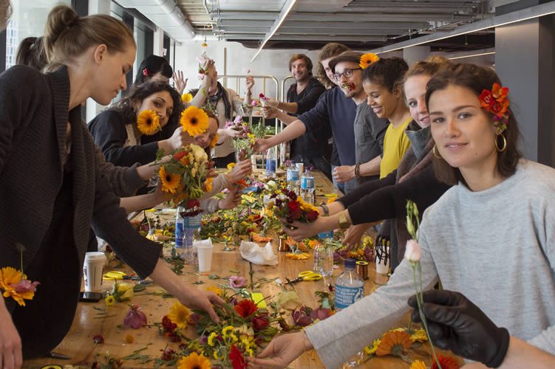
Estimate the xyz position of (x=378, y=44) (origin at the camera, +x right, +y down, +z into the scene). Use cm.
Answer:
(209, -289, 1263)

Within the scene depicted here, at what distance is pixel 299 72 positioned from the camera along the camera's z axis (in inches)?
289

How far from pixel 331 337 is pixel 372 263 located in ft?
3.96

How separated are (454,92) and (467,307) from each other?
0.79m

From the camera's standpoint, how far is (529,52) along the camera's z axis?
6.46 meters

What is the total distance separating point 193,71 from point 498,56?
38.7 ft

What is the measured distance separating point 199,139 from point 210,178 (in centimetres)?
80

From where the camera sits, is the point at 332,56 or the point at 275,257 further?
the point at 332,56

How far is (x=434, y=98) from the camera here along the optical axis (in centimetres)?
168

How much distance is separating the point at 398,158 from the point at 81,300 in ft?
6.35

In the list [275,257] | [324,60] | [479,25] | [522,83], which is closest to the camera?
[275,257]

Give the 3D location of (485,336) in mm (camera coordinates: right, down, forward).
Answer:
(353, 259, 1035)

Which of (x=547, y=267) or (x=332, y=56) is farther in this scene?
(x=332, y=56)

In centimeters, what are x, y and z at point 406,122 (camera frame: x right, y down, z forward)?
(72, -35, 342)

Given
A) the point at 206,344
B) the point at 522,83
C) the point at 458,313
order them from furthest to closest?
1. the point at 522,83
2. the point at 206,344
3. the point at 458,313

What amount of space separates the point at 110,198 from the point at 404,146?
1828mm

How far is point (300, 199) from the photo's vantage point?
2644 mm

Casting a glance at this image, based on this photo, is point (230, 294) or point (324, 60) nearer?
point (230, 294)

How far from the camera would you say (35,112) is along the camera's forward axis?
68.3 inches

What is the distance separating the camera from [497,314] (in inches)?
60.3

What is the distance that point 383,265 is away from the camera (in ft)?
8.61

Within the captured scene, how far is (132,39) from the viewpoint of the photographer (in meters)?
2.24

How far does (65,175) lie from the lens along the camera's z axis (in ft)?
6.31
